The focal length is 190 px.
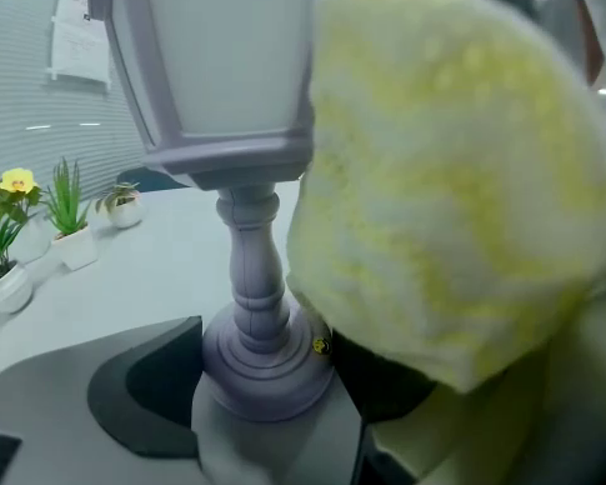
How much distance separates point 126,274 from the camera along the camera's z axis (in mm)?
148

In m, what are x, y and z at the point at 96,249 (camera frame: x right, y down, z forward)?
(-0.293, 0.019, 0.176)

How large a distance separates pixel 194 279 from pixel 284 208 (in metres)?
0.201

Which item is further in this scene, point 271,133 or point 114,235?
point 114,235

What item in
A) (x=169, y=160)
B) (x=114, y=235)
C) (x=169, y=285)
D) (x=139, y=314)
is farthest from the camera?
(x=114, y=235)

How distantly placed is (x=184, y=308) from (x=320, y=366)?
0.112 meters

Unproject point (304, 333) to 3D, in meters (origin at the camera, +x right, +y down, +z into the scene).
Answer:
(0.001, 0.044, 0.088)

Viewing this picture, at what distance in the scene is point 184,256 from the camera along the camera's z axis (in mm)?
186

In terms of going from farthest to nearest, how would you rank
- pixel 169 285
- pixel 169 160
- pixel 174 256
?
pixel 174 256
pixel 169 285
pixel 169 160

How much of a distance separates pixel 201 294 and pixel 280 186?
0.350 m

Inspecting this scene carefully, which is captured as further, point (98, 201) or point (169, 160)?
point (98, 201)

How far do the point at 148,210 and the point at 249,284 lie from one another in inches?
15.90

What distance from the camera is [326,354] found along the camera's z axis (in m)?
0.086

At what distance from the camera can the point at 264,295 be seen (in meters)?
0.065

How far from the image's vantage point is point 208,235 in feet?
0.756

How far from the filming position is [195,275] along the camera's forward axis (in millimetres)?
162

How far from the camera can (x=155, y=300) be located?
0.128m

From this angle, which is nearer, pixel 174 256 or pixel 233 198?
pixel 233 198

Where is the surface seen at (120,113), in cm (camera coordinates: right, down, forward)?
(-87.3, -62.4, 52.4)

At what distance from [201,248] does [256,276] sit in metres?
0.178

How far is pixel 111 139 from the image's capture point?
51.2 cm

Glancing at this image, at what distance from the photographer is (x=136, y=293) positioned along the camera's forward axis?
0.131m

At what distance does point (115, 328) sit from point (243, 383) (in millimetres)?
118
